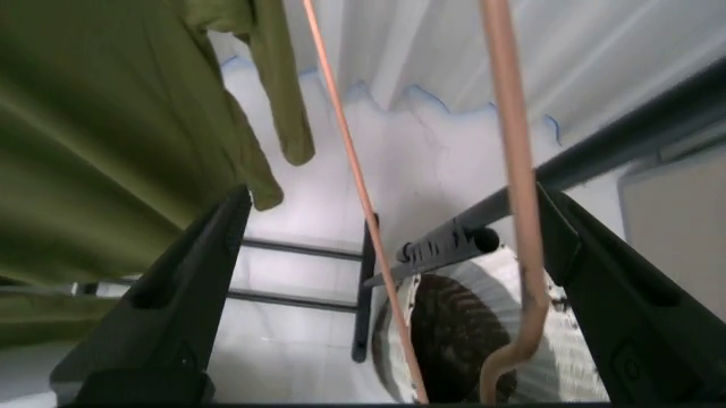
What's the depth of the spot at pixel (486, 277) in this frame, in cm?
Its depth is about 81.4 centimetres.
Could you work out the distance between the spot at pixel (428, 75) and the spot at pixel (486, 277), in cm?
Roughly 64.3 centimetres.
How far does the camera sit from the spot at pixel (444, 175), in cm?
I'd estimate 120.8 centimetres.
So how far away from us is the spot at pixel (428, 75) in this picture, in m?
The depth is 1.122 metres.
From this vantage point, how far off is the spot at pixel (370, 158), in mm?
The spot at pixel (370, 158) sits about 1174 millimetres away.
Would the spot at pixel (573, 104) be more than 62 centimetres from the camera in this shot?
yes
